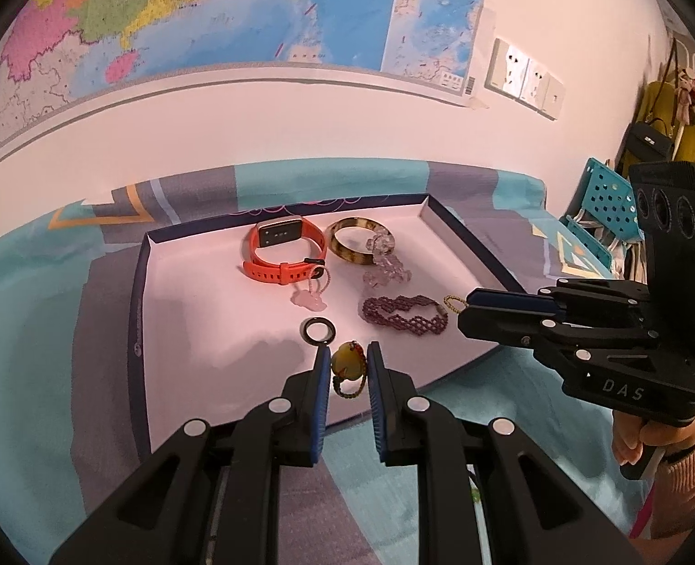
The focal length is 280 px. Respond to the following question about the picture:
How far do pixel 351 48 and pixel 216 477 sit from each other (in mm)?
344

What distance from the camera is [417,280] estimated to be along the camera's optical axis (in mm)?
243

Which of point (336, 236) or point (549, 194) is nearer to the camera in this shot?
point (336, 236)

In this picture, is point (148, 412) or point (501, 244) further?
point (501, 244)

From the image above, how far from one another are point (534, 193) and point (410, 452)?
612 mm

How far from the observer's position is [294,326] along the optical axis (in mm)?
191

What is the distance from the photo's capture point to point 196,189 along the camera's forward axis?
24.7 centimetres

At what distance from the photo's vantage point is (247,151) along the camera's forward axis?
10.42 inches

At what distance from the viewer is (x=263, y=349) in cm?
17.4

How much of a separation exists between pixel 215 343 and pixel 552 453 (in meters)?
0.261

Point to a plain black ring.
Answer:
(319, 330)

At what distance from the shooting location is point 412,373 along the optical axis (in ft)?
0.591

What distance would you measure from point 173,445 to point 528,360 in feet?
0.823

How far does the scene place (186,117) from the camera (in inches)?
8.16

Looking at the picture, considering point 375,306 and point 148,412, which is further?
point 375,306

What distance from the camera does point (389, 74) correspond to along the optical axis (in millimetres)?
256

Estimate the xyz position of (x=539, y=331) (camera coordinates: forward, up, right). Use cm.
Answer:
(10.7, -2.3, 8.9)

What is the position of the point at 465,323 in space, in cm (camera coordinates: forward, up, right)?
(13.7, -2.1, 6.2)
